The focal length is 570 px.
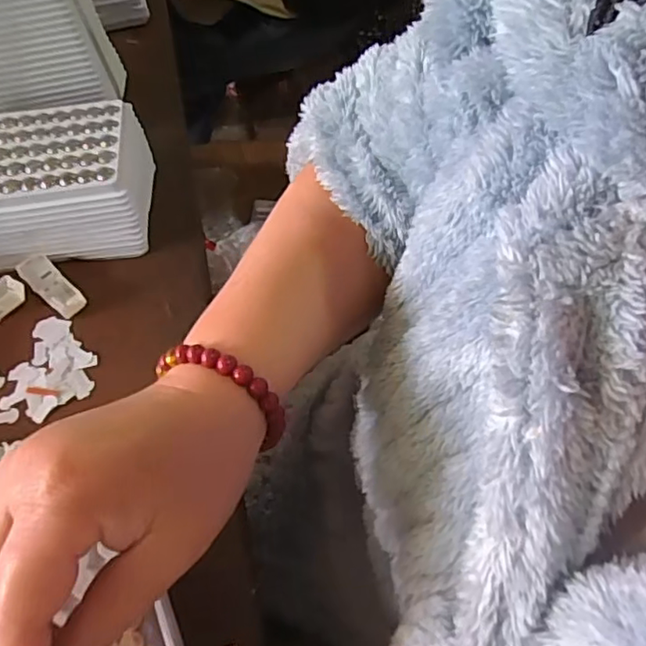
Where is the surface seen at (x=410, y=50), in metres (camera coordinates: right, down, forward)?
(0.045, -0.138, 0.275)

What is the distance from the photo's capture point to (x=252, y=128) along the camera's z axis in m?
1.56

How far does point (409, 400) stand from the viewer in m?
0.25

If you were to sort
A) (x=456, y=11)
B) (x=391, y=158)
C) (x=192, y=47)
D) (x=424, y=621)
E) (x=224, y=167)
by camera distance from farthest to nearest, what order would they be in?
(x=224, y=167), (x=192, y=47), (x=391, y=158), (x=424, y=621), (x=456, y=11)

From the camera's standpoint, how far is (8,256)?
0.42 m

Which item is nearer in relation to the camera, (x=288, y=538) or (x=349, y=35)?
(x=288, y=538)

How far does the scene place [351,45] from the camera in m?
1.04

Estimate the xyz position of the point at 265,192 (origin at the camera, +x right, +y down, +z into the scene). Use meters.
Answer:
(-0.114, -0.278, 1.192)

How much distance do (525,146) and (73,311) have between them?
33.3 cm

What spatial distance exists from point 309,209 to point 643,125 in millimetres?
192

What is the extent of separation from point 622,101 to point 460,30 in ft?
0.23

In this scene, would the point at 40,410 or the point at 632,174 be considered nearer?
the point at 632,174

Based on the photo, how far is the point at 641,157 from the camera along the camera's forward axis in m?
0.14

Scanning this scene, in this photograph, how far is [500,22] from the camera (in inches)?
6.70

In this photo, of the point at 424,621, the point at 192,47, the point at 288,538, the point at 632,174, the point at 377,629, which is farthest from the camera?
the point at 192,47

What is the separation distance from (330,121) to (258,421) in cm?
16.7

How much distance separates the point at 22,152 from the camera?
1.313ft

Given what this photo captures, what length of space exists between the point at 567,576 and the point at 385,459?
11.1 cm

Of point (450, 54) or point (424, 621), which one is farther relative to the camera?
point (424, 621)

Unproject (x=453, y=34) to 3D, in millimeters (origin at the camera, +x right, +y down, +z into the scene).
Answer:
(46, -101, 188)

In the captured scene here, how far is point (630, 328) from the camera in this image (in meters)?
0.14

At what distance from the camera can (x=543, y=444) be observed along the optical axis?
0.15m

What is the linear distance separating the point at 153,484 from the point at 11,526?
42 mm
